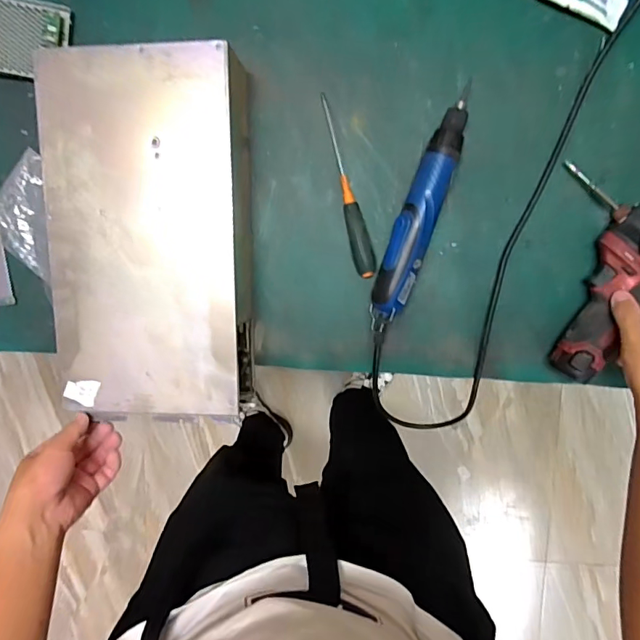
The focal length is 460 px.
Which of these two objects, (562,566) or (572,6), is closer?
(572,6)

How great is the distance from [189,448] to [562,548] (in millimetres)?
1112

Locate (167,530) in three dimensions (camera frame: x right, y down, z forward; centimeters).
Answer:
(-20.5, 28.5, 62.8)

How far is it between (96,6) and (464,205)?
0.488 meters

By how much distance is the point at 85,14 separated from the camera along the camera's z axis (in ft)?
1.791

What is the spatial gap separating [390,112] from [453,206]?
0.428 ft

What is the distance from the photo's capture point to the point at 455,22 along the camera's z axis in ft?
1.666

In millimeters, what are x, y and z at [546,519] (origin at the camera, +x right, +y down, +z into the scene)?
(648, 569, 1328)

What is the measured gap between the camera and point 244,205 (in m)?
0.533

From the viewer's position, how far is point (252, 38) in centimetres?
53.0

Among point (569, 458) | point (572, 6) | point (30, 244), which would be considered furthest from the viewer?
point (569, 458)

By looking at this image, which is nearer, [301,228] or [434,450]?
[301,228]

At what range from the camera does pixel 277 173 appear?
0.555m

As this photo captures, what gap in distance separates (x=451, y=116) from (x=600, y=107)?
163 millimetres

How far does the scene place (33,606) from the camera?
0.388 meters

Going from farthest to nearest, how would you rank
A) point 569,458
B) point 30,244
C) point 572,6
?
point 569,458 > point 30,244 > point 572,6

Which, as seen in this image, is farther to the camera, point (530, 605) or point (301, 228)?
point (530, 605)

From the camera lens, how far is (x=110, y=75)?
46.9cm

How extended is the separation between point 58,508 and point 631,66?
2.439 ft

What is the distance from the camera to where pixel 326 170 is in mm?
547

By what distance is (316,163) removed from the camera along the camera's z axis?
0.548 meters

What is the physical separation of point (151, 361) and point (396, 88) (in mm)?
414

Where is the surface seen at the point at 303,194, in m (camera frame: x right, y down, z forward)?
(-0.020, -0.151, 0.556)
